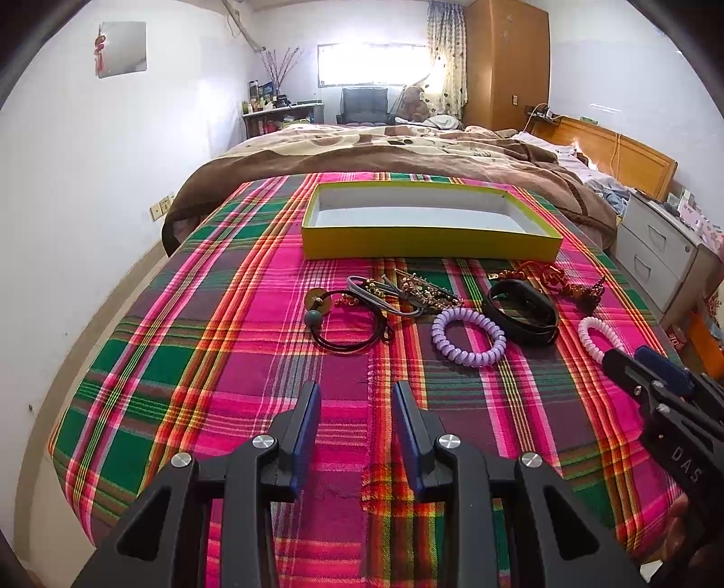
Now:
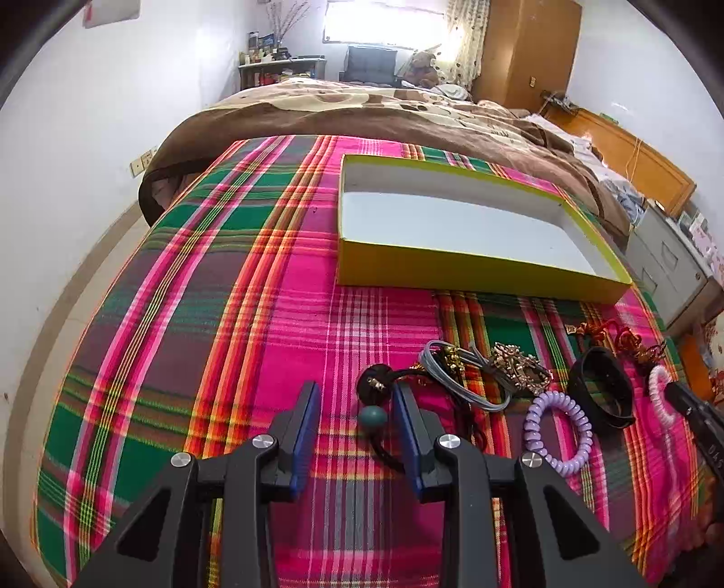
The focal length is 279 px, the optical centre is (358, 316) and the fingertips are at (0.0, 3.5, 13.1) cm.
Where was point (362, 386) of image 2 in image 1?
[308, 301]
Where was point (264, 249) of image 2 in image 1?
[261, 247]
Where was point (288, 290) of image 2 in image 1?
[273, 265]
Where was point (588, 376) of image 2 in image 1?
[511, 306]
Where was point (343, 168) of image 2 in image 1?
[317, 193]
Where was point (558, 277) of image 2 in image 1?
[486, 238]
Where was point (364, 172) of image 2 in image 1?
[335, 194]
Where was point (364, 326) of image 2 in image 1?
[319, 279]
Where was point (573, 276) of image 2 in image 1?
[500, 235]
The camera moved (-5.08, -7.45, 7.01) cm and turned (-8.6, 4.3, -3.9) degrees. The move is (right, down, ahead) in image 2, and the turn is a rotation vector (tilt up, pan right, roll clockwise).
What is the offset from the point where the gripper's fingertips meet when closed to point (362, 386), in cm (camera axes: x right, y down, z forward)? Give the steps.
Same point in image 1: (308, 301)
Lens distortion: small
Without the rotation = (308, 301) rotated by (8.6, -4.3, 3.9) degrees = (287, 253)
Disparity in y = 253 - 386 = -133 px
Pixels from centre = 253 - 316 = -63 px
Depth = (focal length × move down - pixels from centre × move ahead) / disparity = (279 × (-7.45) - (-63) × 7.01) / (-133) = (-2078.55 - (-441.63)) / (-133) = -1636.92 / (-133) = 12.3 cm
Right of the camera = (x - centre x) × depth / focal length = (362 - 358) × 12.3 / 279 = 0.2 cm
Down from the camera = (y - centre y) × depth / focal length = (386 - 316) × 12.3 / 279 = 3.1 cm
Offset = (right, down, depth) - fingertips = (0.2, 3.1, 12.3) - (0.0, 3.5, 13.1) = (0.2, -0.4, -0.8) cm
If I closed now, would that point be between the fingertips? yes
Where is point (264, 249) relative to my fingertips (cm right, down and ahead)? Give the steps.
Same point in image 1: (261, 247)
Lens distortion: too large to triangulate
Depth by eye ≈ 18.6 cm
Right of the camera ≈ -6.7 cm
Down from the camera ≈ -4.7 cm
Offset = (right, down, depth) - fingertips = (-6.7, -4.7, 18.6) - (0.0, 3.5, 13.1) = (-6.7, -8.2, 5.5) cm
If I closed now, would that point be between the fingertips? no
